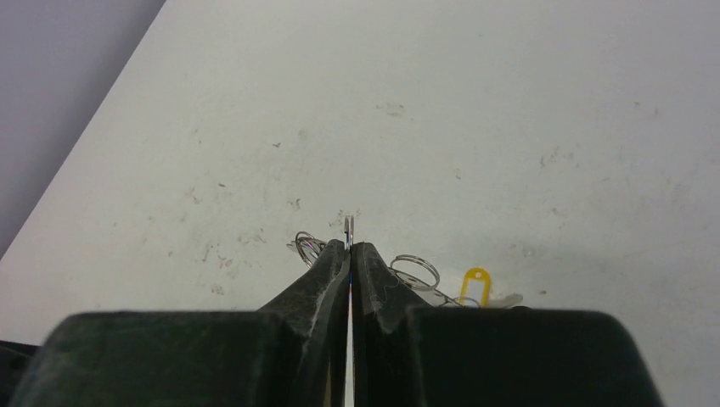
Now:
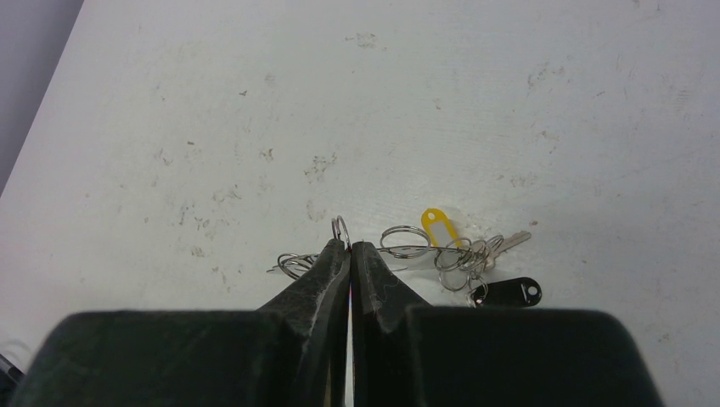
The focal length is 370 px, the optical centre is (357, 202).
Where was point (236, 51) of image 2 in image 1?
[273, 106]
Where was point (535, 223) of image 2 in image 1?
[544, 292]
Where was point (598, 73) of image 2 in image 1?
[603, 161]
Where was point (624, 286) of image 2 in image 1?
hidden
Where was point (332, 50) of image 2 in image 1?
[363, 115]
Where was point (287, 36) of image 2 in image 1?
[322, 99]
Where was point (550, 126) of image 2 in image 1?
[560, 204]
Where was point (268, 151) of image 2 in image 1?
[296, 200]
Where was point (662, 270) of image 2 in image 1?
[663, 348]
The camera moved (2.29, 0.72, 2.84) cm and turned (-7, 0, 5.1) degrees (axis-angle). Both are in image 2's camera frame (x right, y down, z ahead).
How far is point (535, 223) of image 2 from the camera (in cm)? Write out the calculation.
Match in image 1: (544, 292)
Lens distortion: small
Without the rotation = (544, 292) rotated by (7, 0, -5.1) degrees = (546, 229)
Parallax in x = 546 - 535 = 11 px
Pixels from centre = 546 - 357 = 189 px
Depth = (focal length * move right - pixels from centre * move ahead) / parallax = (370 * 2.29 - 189 * 2.84) / 11 = (847.3 - 536.76) / 11 = 310.54 / 11 = 28.2 cm
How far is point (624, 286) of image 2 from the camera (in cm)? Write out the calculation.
Match in image 1: hidden, so can't triangulate
Estimated depth ~ 25.2 cm
